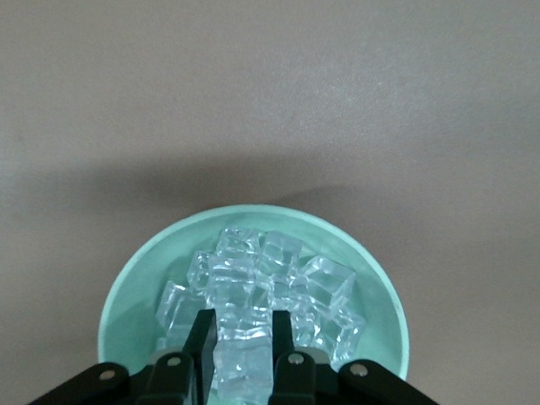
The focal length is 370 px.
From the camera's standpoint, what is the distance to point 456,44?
7.78 inches

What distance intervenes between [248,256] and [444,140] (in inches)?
5.00

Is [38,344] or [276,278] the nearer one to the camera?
[276,278]

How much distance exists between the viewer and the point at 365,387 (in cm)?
10.2

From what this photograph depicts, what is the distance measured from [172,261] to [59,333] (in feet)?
0.324

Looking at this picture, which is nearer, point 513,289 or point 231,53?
point 231,53

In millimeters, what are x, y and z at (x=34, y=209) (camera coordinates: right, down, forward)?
(-137, 4, 212)

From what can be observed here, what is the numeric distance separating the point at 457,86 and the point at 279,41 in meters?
0.101

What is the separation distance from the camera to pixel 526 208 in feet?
0.697

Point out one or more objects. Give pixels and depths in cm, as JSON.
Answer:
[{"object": "pale green bowl", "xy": [127, 295], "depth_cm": 17.3}, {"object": "ice", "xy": [261, 295], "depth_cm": 19.9}]

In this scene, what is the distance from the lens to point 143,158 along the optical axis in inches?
8.17

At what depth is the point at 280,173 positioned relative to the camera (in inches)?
8.23

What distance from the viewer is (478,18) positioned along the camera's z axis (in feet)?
0.642

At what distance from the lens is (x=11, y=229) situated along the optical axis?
214mm

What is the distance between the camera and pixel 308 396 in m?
0.094

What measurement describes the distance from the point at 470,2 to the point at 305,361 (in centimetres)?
20.0

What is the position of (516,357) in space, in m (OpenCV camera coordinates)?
(0.152, 0.096, 0.227)
